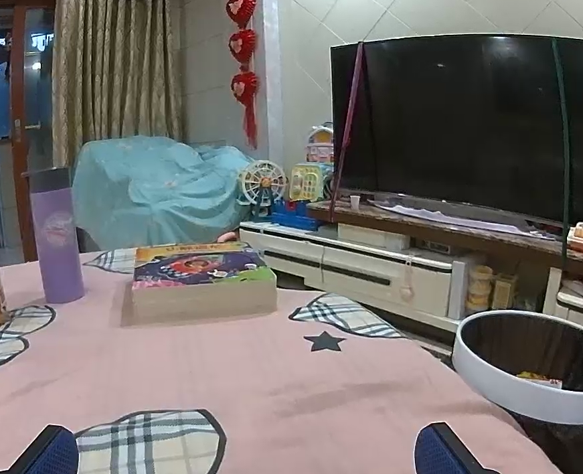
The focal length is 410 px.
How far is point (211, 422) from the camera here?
27.8cm

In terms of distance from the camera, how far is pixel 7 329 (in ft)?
1.356

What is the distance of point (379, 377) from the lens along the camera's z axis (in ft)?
1.140

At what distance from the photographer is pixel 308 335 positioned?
433 millimetres

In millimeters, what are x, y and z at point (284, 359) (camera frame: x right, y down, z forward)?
(-5, 115, 380)

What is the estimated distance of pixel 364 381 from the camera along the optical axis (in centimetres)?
34.2

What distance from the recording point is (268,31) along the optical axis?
2.183 m

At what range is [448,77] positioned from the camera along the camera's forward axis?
1462 mm

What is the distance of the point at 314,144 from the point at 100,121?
143.8 cm

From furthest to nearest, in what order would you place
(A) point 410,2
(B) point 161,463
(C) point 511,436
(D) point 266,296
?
(A) point 410,2, (D) point 266,296, (C) point 511,436, (B) point 161,463

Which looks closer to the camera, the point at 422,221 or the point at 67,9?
the point at 422,221

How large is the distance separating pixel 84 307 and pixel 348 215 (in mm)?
1328

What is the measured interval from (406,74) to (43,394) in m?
1.675

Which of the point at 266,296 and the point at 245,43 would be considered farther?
the point at 245,43

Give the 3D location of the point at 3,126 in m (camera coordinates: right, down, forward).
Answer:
(-2.572, -1.156, 3.054)

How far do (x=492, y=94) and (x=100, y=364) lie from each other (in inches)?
59.98

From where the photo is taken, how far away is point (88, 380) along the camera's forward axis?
320 millimetres

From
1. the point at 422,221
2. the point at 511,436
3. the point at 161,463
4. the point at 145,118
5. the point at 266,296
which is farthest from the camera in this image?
the point at 145,118

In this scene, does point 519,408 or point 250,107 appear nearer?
point 519,408

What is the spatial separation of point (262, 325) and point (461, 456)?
38.6 centimetres

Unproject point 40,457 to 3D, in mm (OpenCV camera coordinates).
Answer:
(-57, 48, 71)

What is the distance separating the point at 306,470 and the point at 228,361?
16.1 centimetres

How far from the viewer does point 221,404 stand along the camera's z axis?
11.92 inches
